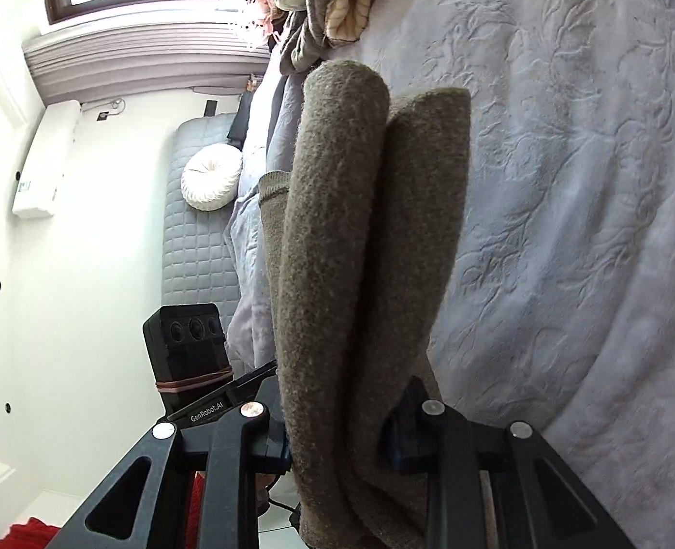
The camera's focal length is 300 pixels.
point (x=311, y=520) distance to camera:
77 millimeters.
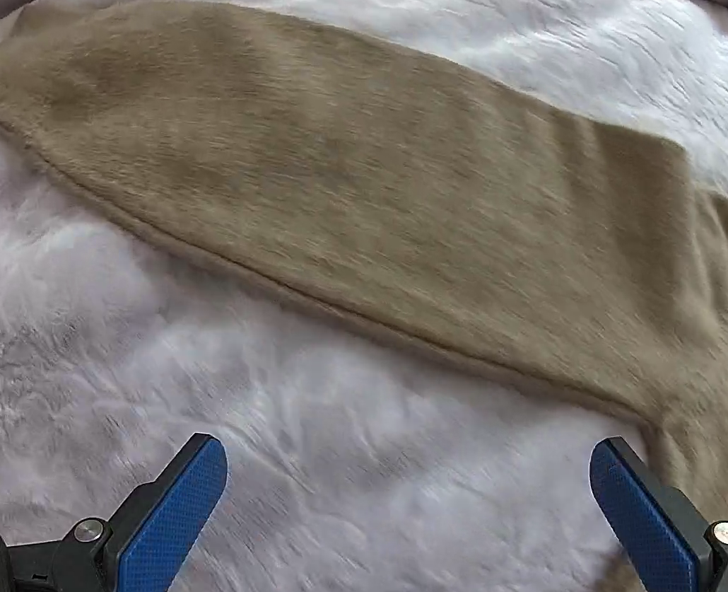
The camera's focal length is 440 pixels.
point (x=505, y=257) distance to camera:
154 millimeters.
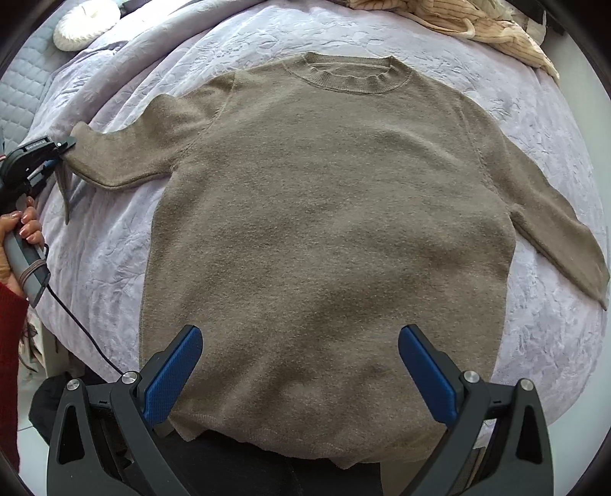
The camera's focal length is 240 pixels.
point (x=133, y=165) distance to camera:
247 millimeters.
